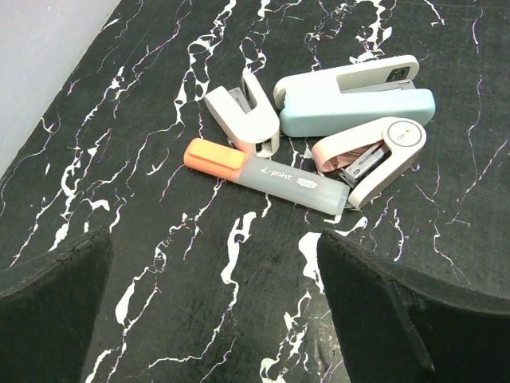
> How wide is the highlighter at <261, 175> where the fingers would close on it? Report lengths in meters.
~0.022 m.
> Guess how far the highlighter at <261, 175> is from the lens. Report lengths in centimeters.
~23.7 cm.
